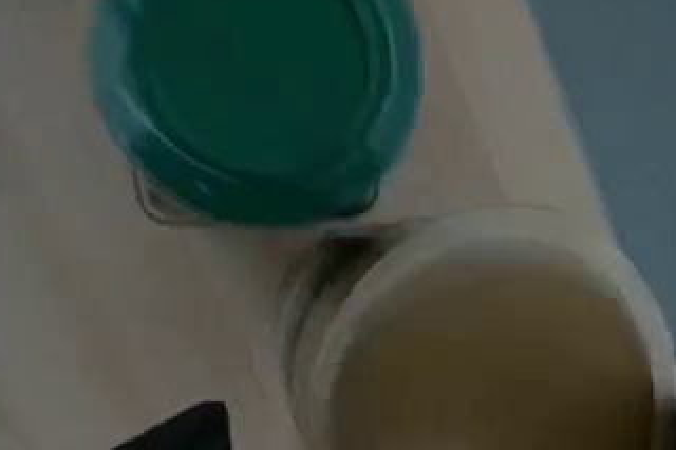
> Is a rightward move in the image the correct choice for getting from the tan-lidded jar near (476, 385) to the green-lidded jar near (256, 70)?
no
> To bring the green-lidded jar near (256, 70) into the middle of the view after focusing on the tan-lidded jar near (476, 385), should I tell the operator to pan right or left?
left
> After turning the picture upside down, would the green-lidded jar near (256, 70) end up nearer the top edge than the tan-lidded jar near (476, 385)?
no
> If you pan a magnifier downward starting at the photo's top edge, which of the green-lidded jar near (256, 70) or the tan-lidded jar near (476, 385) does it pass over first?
the green-lidded jar
